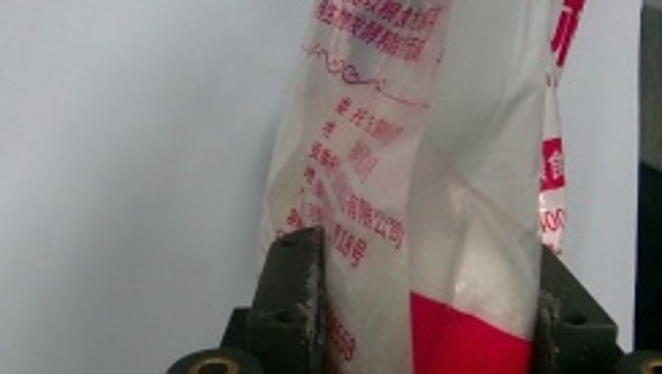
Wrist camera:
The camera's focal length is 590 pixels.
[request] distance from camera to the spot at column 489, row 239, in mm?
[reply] around 79 mm
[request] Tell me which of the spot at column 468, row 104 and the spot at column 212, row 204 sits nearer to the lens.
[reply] the spot at column 468, row 104
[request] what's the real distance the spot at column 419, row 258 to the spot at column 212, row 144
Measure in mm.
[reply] around 246 mm
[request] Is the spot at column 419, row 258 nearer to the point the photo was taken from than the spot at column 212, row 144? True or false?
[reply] true
